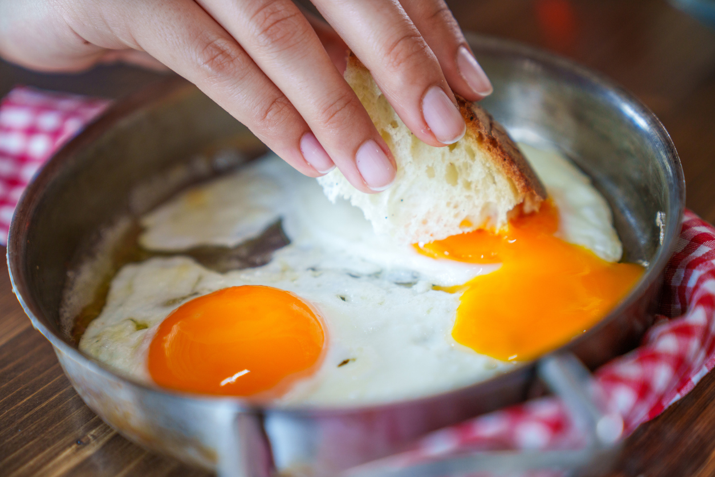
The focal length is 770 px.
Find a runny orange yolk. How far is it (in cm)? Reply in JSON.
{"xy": [531, 287], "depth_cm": 18.3}
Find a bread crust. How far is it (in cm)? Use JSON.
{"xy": [495, 147], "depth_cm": 19.1}
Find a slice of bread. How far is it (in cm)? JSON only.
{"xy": [441, 174], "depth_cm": 19.4}
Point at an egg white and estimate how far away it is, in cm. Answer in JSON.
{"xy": [328, 277], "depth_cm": 19.8}
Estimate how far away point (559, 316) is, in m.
0.17
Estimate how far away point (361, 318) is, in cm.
18.3
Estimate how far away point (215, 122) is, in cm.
25.8
